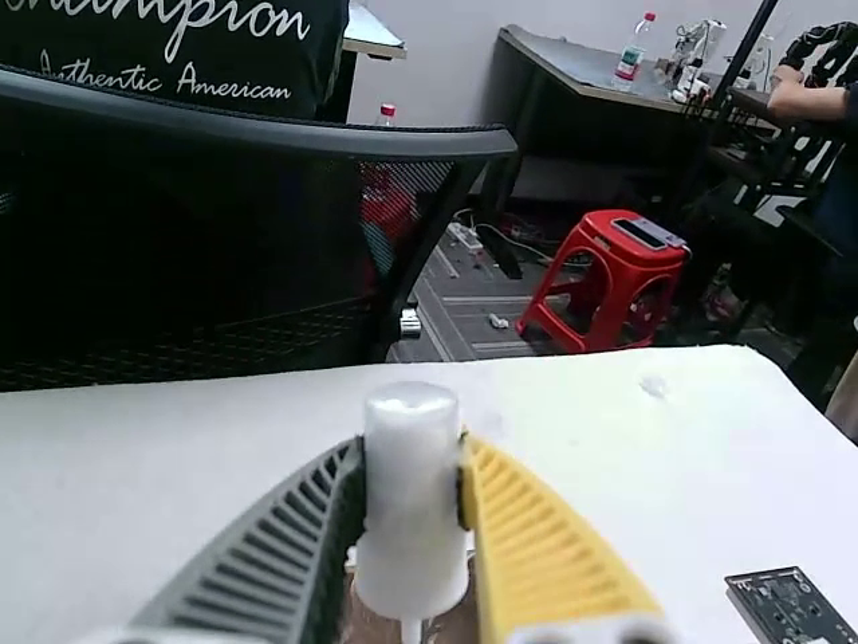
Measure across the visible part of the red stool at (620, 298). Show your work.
True size ~ 38.8 cm
Opposite edges: (553, 260), (659, 320)
Apparent size = sqrt((659 - 553)**2 + (320 - 260)**2) = 122 px
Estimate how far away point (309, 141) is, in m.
0.406
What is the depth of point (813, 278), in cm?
160.3
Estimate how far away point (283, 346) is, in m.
0.692
